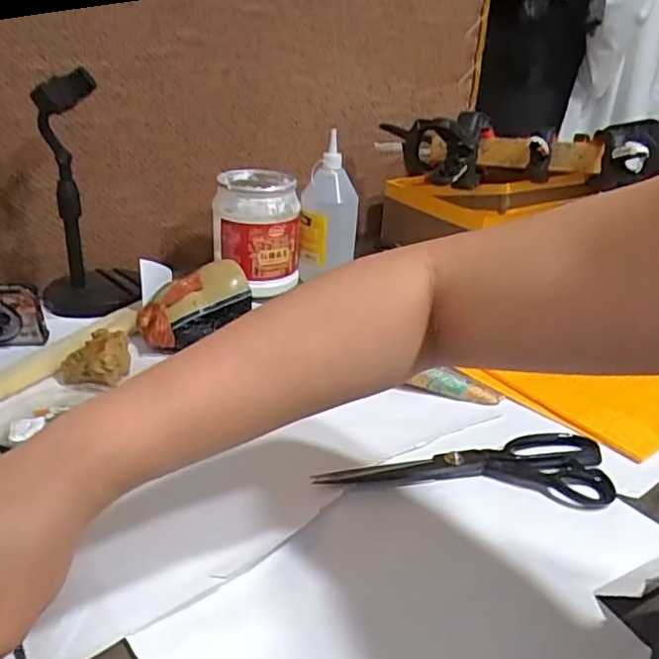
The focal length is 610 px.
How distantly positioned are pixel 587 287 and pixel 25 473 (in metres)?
0.257

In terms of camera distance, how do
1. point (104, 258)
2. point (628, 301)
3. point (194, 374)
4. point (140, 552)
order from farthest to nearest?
1. point (104, 258)
2. point (140, 552)
3. point (194, 374)
4. point (628, 301)

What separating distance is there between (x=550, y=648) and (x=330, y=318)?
0.239m

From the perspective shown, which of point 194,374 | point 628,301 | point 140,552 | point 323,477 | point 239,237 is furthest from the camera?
point 239,237

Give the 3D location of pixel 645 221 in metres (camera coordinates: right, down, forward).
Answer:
(0.135, -0.046, 0.260)

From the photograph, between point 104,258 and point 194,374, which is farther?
point 104,258

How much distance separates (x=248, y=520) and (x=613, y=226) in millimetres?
307

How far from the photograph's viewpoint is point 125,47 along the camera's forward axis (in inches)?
29.24

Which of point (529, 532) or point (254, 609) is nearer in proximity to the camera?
point (254, 609)

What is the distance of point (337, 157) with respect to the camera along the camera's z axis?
2.467ft

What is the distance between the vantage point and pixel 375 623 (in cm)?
36.6

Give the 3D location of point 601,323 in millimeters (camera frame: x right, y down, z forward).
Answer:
(124, -3, 277)

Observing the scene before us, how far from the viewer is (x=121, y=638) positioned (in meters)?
0.344

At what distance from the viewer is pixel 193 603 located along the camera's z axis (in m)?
0.365

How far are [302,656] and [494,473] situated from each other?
214 millimetres

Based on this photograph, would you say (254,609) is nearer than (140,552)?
Yes

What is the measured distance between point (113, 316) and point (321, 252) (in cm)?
27.2

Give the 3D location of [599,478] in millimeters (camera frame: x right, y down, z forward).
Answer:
(214, 118, 481)

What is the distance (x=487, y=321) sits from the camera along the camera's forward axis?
1.034ft

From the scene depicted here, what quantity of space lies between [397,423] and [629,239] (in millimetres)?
309

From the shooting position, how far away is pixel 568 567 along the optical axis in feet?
1.354

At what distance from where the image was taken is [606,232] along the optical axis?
0.270 metres

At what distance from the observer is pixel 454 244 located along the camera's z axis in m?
0.338
